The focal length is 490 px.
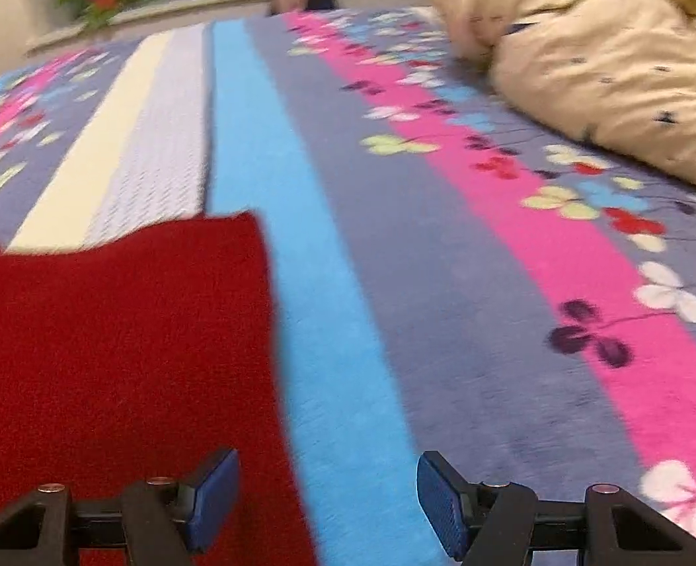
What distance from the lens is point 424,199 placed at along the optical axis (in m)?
0.440

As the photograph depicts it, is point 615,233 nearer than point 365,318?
No

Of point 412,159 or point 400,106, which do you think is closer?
point 412,159

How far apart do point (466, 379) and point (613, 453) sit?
0.309ft

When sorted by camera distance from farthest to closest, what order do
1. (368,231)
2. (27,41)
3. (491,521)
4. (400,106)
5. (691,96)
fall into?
(27,41) → (400,106) → (691,96) → (368,231) → (491,521)

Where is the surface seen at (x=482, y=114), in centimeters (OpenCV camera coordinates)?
(18.9, -24.2, 65.9)

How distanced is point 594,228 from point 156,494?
1.406 feet

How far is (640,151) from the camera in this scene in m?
0.518

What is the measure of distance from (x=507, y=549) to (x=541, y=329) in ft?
0.846

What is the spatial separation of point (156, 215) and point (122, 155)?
7.52 inches

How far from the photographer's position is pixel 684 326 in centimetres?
30.8

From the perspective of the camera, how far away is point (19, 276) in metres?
0.317

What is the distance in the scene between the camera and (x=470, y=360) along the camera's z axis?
0.281 metres

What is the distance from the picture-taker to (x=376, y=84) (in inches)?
29.76

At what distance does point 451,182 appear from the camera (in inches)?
18.47

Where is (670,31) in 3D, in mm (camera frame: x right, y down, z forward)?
(396, -324, 460)

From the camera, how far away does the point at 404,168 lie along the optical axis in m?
0.494

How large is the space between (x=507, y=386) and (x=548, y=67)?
0.487m

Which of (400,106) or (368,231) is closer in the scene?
(368,231)

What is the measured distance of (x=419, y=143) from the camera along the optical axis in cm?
55.4

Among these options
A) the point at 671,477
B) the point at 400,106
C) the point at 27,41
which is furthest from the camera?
the point at 27,41

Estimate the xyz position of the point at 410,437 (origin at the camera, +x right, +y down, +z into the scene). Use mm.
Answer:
(32, 77, 240)

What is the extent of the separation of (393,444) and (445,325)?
0.095 metres
